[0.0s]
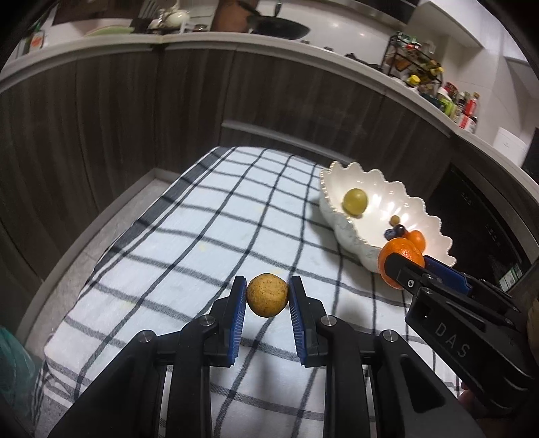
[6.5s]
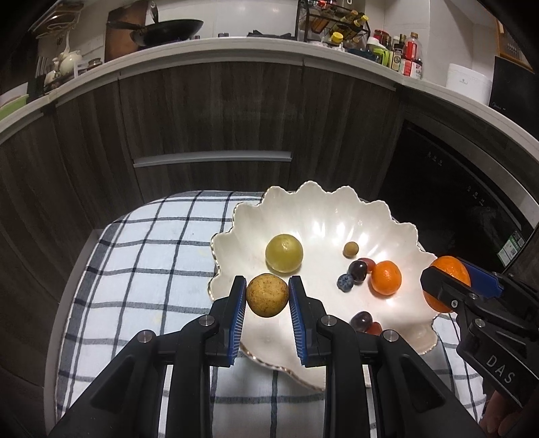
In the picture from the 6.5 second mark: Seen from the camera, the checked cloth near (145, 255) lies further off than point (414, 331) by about 96 mm.
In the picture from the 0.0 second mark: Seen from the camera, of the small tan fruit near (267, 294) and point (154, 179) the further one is point (154, 179).
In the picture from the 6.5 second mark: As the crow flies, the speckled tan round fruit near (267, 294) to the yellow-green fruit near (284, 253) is 137 mm.
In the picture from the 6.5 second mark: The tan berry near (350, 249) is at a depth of 278 mm.
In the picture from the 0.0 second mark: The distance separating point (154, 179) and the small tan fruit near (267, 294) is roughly 1181 mm.
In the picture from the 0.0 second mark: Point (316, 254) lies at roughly 276 mm from the camera.
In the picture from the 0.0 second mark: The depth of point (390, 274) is 132 mm.
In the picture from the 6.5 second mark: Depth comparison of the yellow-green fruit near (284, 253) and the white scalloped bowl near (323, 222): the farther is the white scalloped bowl.
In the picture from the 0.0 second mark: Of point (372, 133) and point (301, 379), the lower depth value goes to point (301, 379).
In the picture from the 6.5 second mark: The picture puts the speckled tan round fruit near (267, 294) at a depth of 106 mm.
